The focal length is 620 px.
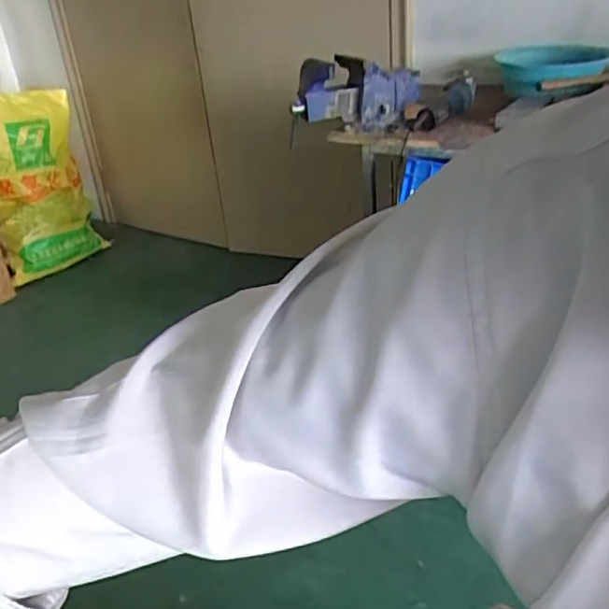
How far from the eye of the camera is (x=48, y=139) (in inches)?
100.62

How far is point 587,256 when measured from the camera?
188mm

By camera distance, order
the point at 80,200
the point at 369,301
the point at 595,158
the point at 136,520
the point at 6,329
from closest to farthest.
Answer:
the point at 595,158 → the point at 369,301 → the point at 136,520 → the point at 6,329 → the point at 80,200

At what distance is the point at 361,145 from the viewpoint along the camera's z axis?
1281 millimetres

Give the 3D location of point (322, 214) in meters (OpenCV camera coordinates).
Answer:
(0.042, -0.210, 1.442)

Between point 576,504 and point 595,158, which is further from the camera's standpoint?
point 576,504

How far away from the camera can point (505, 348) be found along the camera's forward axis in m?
0.222

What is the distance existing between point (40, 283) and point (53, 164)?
52.0 cm

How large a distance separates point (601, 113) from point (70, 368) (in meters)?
2.009

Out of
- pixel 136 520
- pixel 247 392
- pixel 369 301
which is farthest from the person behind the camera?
pixel 136 520

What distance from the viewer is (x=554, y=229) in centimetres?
19.8

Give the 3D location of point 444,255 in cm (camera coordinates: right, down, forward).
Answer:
(5.1, -1.8, 22.8)

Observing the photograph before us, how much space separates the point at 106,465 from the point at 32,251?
2.220m

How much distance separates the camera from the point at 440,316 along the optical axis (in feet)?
0.765

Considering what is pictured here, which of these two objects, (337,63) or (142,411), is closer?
(142,411)

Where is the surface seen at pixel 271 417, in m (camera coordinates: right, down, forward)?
(-0.016, 0.053, 0.291)

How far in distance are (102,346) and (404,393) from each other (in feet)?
6.412

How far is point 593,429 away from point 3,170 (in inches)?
94.22

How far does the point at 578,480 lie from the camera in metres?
0.212

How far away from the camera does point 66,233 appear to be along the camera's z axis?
236.5 cm

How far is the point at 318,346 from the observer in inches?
10.56

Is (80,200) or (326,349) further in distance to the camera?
(80,200)

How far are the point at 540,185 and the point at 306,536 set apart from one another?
8.99 inches
